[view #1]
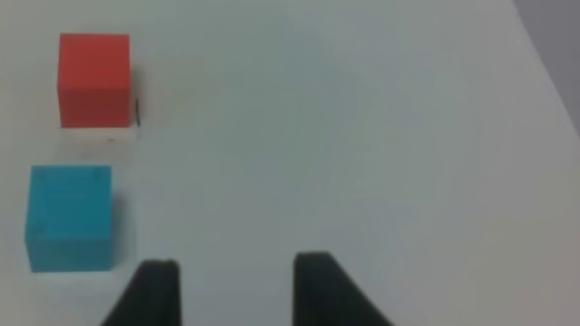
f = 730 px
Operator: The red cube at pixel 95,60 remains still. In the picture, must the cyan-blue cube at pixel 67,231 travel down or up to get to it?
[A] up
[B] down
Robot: A
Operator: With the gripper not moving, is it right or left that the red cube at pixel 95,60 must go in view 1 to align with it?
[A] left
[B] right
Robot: B
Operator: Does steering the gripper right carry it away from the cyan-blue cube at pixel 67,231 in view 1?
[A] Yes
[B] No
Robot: A
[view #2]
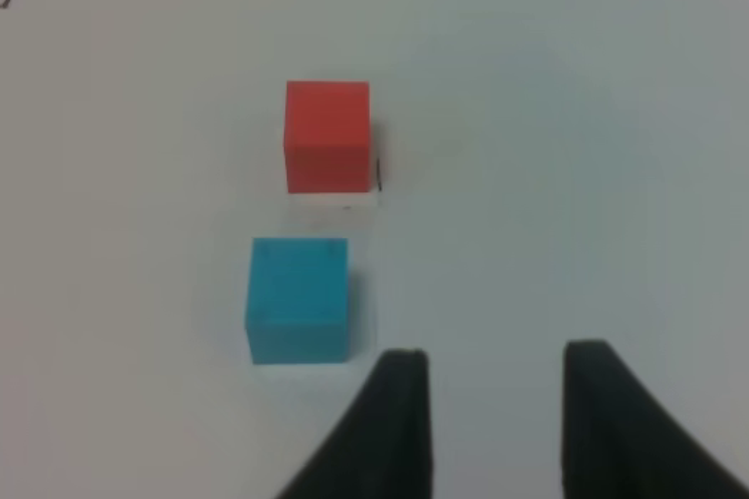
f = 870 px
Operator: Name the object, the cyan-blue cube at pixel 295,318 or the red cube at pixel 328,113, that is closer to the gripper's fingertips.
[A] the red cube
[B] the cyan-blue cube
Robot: B
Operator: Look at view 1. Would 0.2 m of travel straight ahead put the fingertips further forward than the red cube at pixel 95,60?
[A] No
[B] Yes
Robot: A
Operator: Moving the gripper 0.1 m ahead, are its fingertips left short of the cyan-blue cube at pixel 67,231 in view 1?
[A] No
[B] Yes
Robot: B
